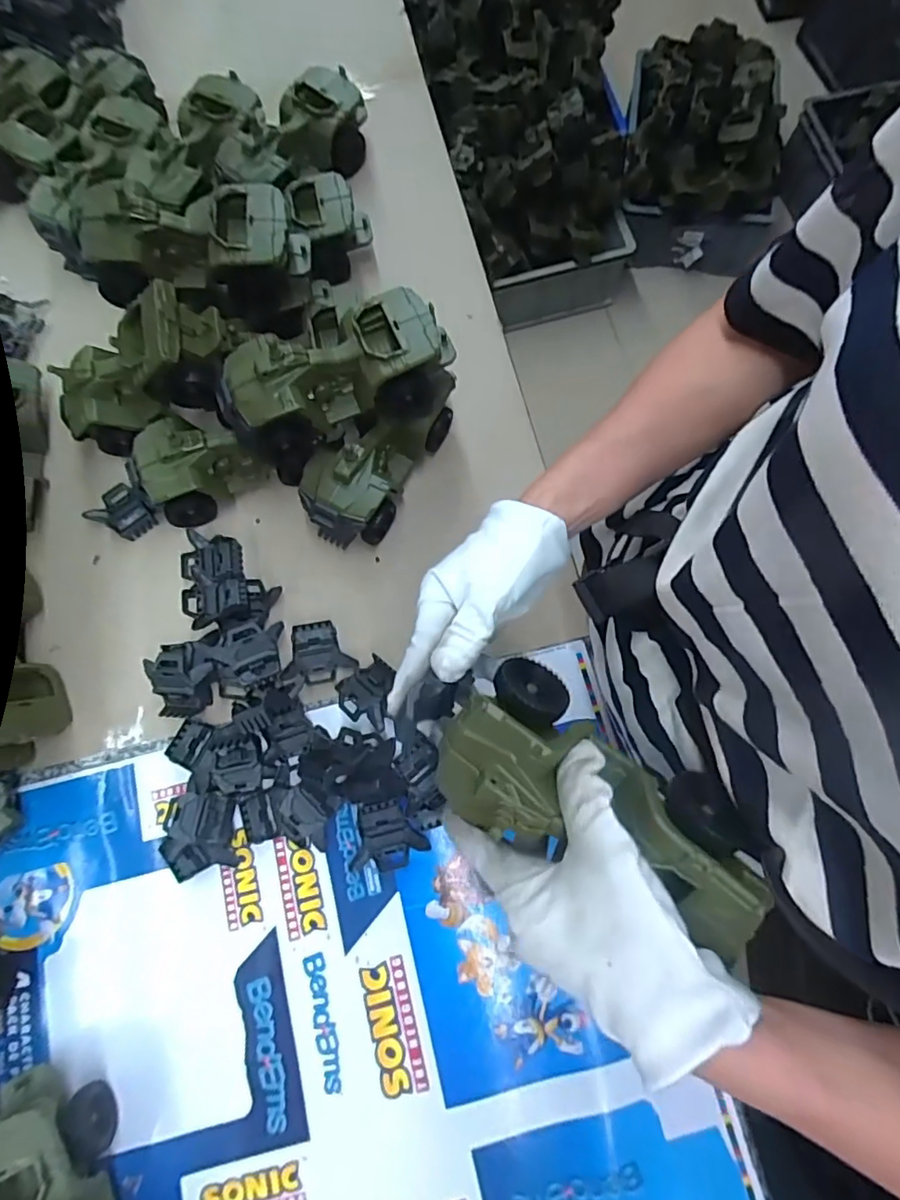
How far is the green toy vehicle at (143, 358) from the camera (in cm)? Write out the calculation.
Edge pixels: (72, 437), (220, 315)
Real span ~ 17.5 cm
Apparent span = sqrt((220 - 72)**2 + (437 - 315)**2) = 192 px
Focal length ~ 570 px
Depth = focal length * real span / apparent span = 570 * 17.5 / 192 = 52.0 cm
